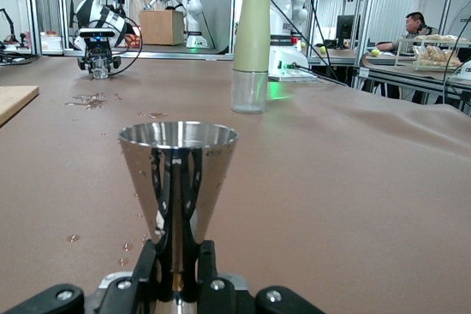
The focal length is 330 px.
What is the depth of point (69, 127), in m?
0.529
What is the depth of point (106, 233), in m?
0.263
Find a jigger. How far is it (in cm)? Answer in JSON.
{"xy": [176, 160], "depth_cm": 10.9}
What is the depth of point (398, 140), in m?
0.526
